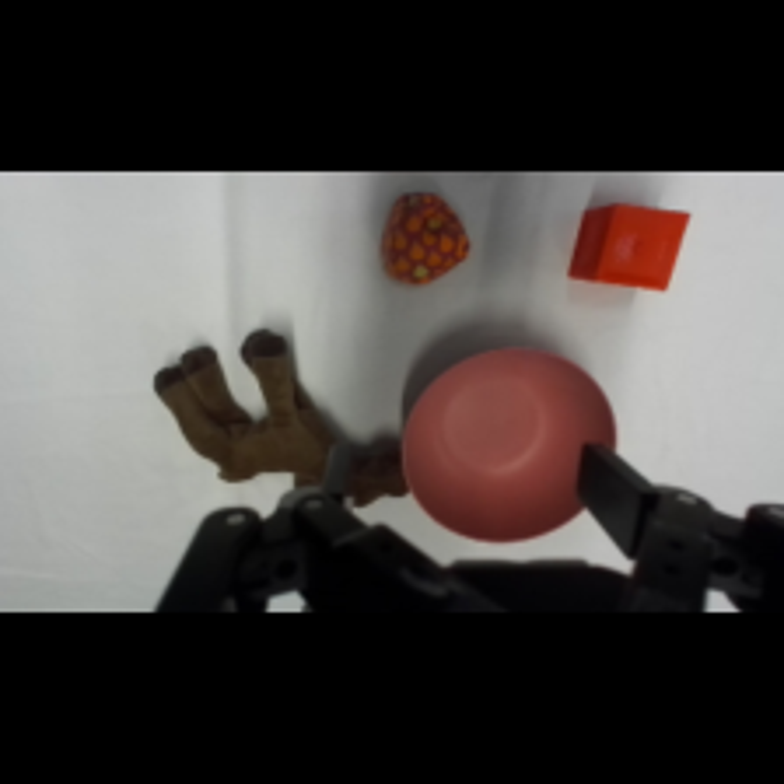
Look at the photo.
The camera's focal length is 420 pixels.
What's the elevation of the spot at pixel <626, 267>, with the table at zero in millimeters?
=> 51 mm.
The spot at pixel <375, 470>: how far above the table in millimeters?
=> 47 mm.
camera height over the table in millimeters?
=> 388 mm.
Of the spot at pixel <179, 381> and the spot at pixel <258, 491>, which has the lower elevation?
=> The spot at pixel <258, 491>.
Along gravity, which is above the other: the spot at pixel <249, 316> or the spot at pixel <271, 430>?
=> The spot at pixel <271, 430>.
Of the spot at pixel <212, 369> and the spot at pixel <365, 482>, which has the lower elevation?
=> The spot at pixel <212, 369>.
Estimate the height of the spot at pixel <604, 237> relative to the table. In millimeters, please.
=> 47 mm.
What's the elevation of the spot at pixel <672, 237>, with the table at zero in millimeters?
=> 52 mm.
